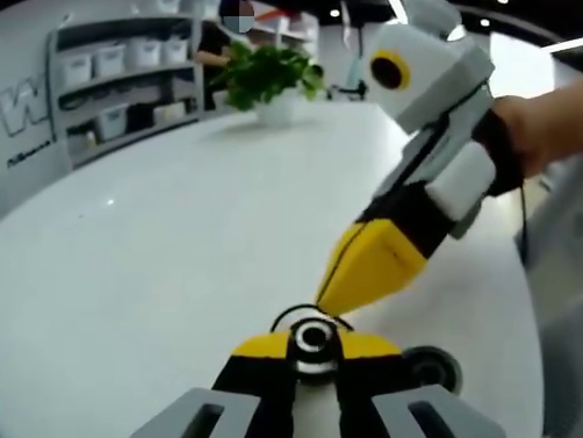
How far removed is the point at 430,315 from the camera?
143mm

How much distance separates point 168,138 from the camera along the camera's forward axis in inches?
31.96

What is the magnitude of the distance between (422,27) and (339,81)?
5223mm

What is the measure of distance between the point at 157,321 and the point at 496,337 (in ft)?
0.798

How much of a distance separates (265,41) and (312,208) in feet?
12.449

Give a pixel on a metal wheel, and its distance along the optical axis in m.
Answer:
(314, 340), 0.122 m

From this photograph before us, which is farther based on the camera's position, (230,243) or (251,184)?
(251,184)

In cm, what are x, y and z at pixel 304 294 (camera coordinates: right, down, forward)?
(0.9, 5.5, 17.4)

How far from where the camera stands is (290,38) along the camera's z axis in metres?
3.341

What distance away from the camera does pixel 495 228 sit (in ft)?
0.720

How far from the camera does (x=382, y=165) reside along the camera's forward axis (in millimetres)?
400

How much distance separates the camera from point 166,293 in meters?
0.178

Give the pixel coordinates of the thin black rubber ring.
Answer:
(294, 313)

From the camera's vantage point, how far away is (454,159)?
0.080 m

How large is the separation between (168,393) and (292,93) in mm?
794

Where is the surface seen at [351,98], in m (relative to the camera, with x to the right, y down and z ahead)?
(0.508, -1.054, 1.933)

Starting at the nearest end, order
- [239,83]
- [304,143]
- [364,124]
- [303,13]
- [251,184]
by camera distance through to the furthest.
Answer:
[251,184] → [304,143] → [239,83] → [364,124] → [303,13]

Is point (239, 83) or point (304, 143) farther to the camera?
point (239, 83)

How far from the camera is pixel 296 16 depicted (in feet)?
10.676
